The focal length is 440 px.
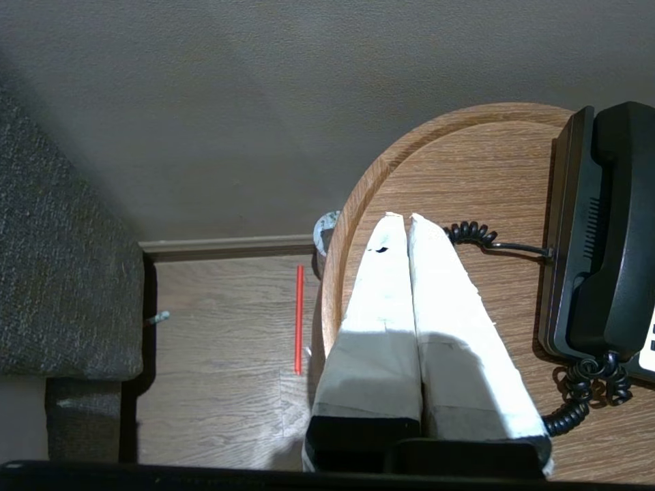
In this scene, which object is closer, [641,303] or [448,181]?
[641,303]

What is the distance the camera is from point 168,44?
1.403 ft

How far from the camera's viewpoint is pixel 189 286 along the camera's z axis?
93.3cm

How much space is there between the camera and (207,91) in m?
0.491

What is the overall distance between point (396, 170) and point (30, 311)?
1.192 feet

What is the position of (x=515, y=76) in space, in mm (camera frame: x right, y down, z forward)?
(214, -191, 483)

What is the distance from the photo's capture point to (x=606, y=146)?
0.317 metres

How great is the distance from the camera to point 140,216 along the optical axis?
0.767m

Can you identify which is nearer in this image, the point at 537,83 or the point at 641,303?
the point at 641,303

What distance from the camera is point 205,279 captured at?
3.096ft

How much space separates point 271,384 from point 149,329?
26.2cm

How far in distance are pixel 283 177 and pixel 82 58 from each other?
31.1 centimetres

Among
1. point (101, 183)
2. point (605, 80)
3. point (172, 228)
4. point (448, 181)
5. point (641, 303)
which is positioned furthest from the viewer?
point (172, 228)

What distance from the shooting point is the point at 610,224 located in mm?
294

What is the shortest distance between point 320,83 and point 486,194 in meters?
0.233

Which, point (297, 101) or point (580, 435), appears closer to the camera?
point (580, 435)

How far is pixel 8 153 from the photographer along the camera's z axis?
1.399 ft

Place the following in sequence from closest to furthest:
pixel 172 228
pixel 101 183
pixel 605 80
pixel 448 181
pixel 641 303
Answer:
pixel 641 303 → pixel 448 181 → pixel 605 80 → pixel 101 183 → pixel 172 228

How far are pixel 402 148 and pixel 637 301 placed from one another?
0.209 m

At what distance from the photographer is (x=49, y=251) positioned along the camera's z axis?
1.573 ft

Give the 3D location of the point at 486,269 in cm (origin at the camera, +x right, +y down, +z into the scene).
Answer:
(13.0, 1.9, 34.6)

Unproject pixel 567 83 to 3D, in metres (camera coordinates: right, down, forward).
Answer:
(0.284, -0.191, 0.497)

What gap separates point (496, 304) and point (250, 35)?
1.076 ft
